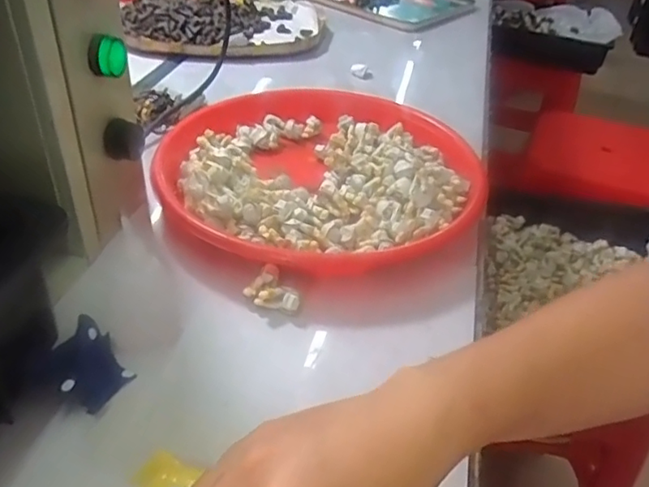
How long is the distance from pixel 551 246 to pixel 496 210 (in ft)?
0.324

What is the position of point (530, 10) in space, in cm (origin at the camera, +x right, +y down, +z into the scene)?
(68.1, -76.9, 191.1)

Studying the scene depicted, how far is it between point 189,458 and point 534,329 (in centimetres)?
20.7

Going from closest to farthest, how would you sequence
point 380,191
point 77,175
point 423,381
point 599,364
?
point 423,381
point 599,364
point 77,175
point 380,191

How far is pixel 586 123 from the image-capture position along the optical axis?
1.296 m

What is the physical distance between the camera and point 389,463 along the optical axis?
227 mm

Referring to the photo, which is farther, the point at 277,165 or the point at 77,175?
the point at 277,165

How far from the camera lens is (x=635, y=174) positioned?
1.182 metres

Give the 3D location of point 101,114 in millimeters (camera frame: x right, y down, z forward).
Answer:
(-166, -96, 430)

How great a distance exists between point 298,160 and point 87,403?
32.9cm

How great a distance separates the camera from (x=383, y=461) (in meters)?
0.227

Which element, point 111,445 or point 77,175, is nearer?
point 111,445

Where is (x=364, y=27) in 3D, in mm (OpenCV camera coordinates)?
(63, -341, 914)

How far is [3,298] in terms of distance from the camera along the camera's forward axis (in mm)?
339

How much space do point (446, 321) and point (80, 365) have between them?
0.252 metres

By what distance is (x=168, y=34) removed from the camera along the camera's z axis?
2.615 ft

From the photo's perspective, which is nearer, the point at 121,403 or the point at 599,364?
the point at 599,364

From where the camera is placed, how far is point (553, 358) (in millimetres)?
291

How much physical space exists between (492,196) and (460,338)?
0.497 m

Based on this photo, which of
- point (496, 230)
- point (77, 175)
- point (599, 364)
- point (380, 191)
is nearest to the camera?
point (599, 364)

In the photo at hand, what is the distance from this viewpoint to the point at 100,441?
1.087 ft

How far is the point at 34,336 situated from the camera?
34.4 centimetres

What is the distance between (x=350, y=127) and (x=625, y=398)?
1.304ft
